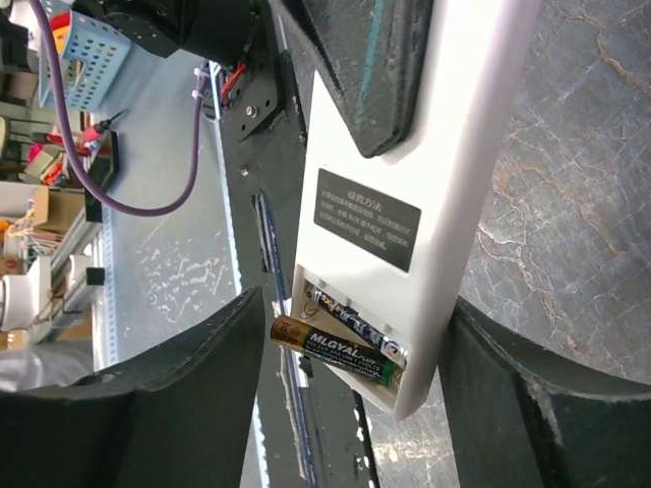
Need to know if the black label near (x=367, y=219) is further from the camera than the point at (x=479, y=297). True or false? False
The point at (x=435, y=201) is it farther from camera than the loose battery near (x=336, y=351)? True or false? False
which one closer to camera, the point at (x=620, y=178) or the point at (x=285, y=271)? The point at (x=620, y=178)
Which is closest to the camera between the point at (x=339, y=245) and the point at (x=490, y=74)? The point at (x=490, y=74)
